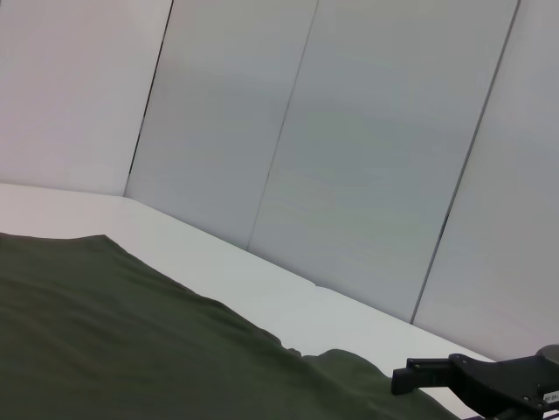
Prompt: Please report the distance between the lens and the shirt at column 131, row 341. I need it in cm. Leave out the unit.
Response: 53.7

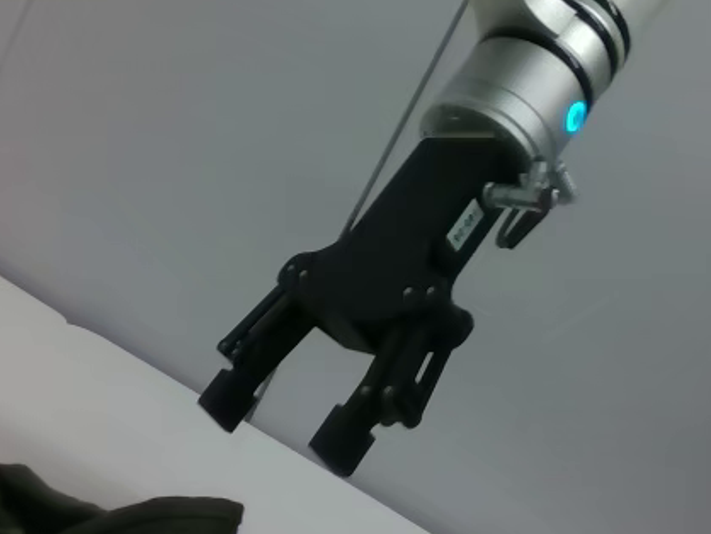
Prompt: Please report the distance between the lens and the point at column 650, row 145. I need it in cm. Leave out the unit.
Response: 85.8

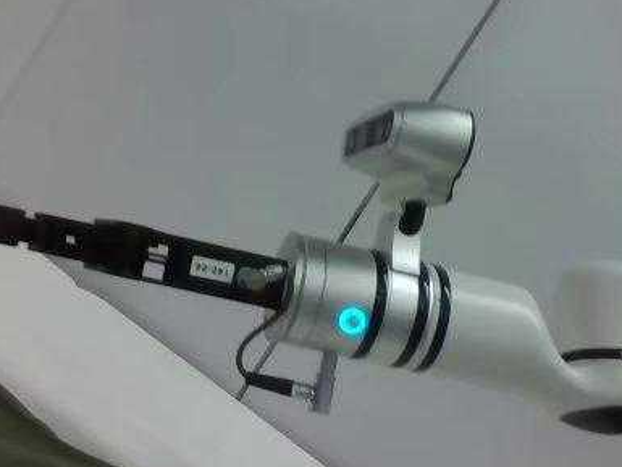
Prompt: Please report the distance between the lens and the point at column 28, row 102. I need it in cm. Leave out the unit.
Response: 101.6

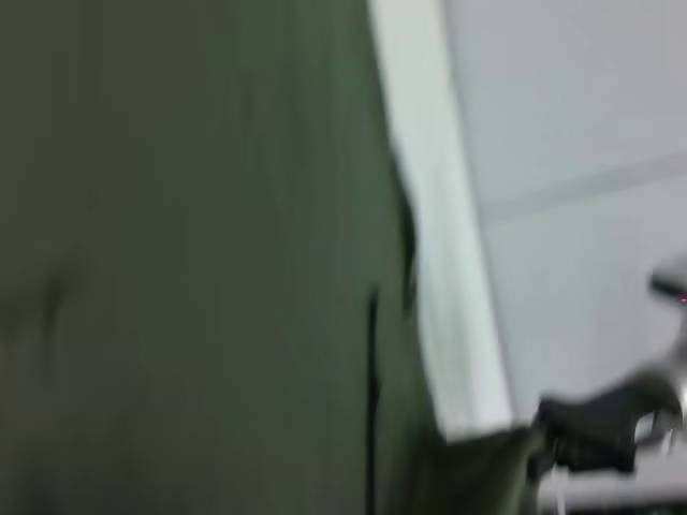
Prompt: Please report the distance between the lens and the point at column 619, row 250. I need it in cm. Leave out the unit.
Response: 89.5

